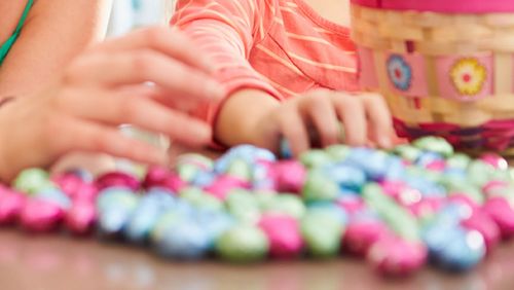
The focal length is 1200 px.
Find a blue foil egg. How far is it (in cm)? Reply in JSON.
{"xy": [184, 241], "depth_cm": 53.9}
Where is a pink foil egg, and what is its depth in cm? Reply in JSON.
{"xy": [397, 255], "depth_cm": 52.4}
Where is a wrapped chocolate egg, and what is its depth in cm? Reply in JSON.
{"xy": [454, 247], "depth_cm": 53.1}
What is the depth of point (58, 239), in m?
0.582
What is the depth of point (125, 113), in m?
0.642
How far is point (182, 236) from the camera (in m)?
0.539
